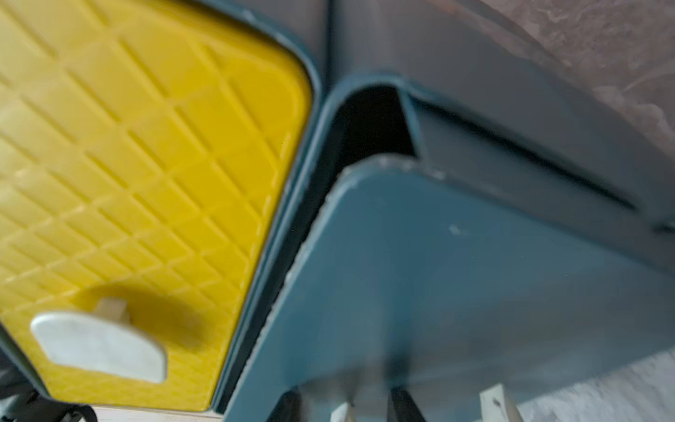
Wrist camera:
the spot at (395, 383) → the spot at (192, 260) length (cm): 6.7
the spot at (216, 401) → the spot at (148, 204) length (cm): 11.6
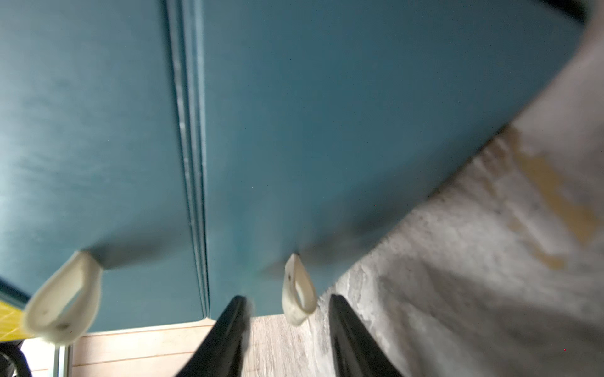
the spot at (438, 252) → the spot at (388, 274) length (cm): 2.8
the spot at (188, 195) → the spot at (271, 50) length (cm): 4.2
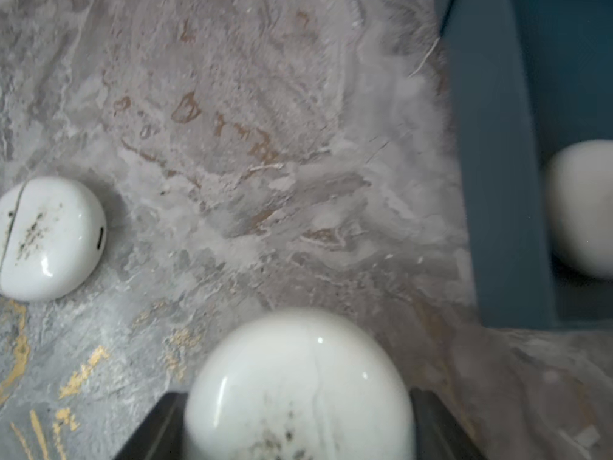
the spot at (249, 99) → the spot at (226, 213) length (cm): 5.6
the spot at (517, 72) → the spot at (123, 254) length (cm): 16.6
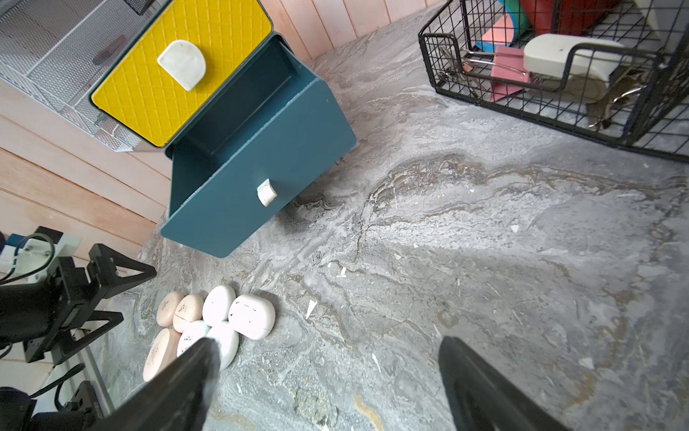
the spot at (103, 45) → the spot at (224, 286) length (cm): 58.5
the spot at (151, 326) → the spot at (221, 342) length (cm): 23.9
